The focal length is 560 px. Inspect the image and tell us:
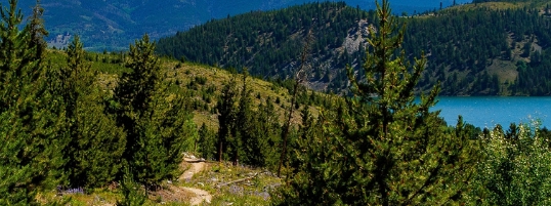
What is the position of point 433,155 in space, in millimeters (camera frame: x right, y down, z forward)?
(4741, 1558, 16444)

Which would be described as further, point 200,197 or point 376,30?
point 200,197

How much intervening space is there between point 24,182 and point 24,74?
14.9ft

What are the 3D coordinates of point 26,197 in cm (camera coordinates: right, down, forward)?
(-729, 277, 1754)

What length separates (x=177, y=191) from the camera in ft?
124

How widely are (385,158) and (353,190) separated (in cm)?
128

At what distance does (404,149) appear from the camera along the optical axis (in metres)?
15.9

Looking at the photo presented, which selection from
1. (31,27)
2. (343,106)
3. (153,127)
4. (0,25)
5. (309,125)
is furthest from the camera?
(309,125)

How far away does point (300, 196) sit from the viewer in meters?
17.3

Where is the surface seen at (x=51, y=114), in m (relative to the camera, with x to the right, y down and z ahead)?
(-8.78, 0.43, 23.39)

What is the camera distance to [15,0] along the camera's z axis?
21500 mm

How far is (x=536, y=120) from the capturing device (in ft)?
109

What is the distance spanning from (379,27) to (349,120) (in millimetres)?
3290

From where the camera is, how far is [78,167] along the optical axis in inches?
1242

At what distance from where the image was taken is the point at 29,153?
1995 cm

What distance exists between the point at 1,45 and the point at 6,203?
25.9 feet

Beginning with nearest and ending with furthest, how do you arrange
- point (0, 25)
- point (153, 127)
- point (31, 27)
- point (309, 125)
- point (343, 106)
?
1. point (343, 106)
2. point (0, 25)
3. point (31, 27)
4. point (153, 127)
5. point (309, 125)

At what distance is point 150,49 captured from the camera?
1497 inches

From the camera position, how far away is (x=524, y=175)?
103 ft

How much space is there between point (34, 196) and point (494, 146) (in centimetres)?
2500

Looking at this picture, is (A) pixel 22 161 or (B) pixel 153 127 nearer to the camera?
(A) pixel 22 161

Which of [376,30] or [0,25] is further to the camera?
[0,25]

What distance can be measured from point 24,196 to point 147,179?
55.4 feet
